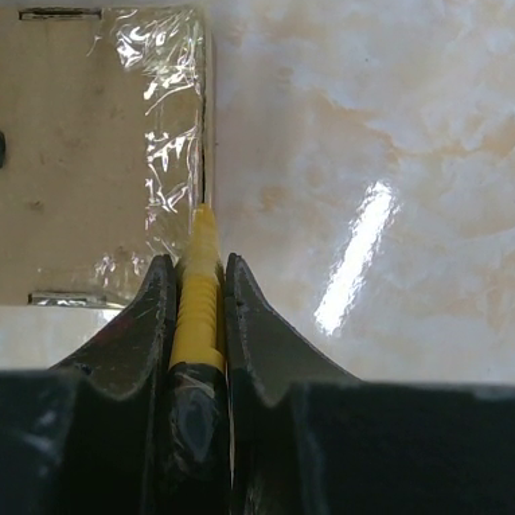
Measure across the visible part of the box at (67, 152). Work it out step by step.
Physical size ~ 10.8 cm
Edge pixels: (67, 10), (69, 305)
Apparent size = sqrt((69 - 67)**2 + (305 - 10)**2) = 295 px
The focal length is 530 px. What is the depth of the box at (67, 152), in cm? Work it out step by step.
Depth = focal length * physical size / apparent size = 530 * 10.8 / 295 = 19.4 cm
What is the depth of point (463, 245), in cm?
25.5
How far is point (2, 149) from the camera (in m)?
0.194
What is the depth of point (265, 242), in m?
0.257
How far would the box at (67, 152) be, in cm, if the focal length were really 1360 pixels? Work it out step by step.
Depth = focal length * physical size / apparent size = 1360 * 10.8 / 295 = 49.8 cm
